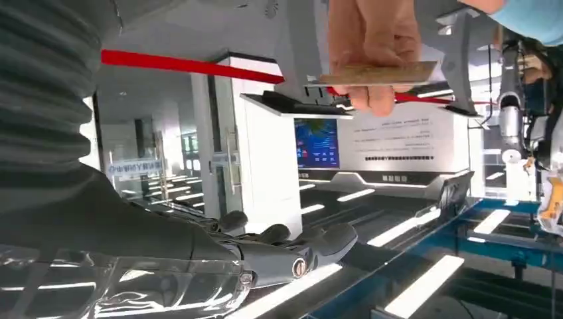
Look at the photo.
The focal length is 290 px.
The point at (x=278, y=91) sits 1.3 meters from the camera.
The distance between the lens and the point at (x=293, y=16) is 1.3 meters.
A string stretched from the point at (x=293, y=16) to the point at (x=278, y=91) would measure 0.3 meters.
